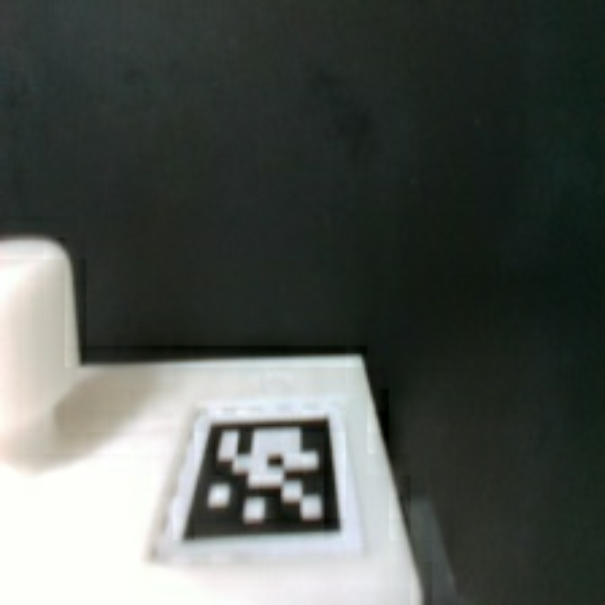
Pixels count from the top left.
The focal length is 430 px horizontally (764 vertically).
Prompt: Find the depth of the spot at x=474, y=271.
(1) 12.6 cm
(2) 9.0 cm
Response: (2) 9.0 cm

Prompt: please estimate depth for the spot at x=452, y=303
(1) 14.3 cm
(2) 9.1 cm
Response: (2) 9.1 cm

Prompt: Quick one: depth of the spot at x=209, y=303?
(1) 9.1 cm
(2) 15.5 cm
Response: (1) 9.1 cm

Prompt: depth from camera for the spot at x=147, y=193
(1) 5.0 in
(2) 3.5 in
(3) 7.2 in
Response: (2) 3.5 in

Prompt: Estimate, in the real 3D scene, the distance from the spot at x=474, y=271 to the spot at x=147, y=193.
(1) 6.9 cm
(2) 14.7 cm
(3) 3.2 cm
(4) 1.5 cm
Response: (1) 6.9 cm

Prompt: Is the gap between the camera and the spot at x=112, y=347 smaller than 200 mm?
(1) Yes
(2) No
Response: (1) Yes

